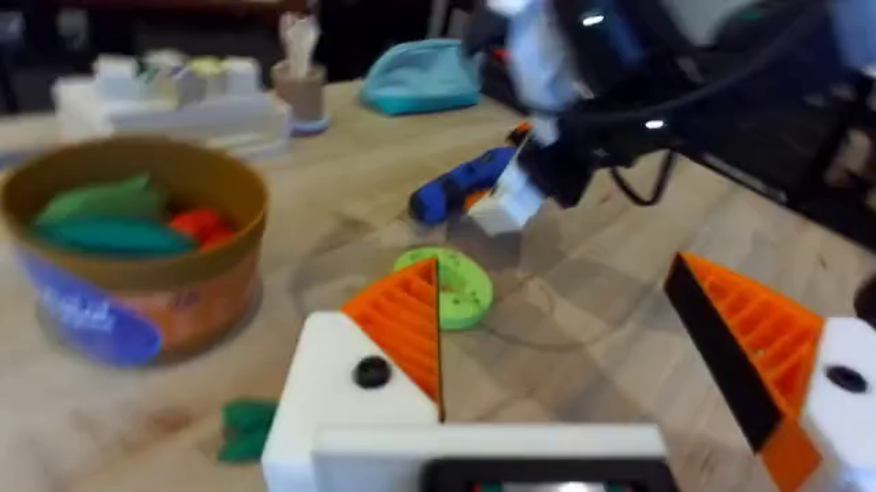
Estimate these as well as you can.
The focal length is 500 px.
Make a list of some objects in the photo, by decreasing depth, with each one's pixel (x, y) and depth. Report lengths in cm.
teal pouch: [427, 75]; 73.9 cm
brown cup: [304, 94]; 57.9 cm
green toy slice: [466, 290]; 42.1 cm
red toy: [207, 227]; 33.8 cm
green toy slice: [133, 197]; 32.5 cm
dark green toy: [247, 422]; 27.1 cm
brown plastic tub: [112, 312]; 26.6 cm
teal toy vegetable: [137, 238]; 26.2 cm

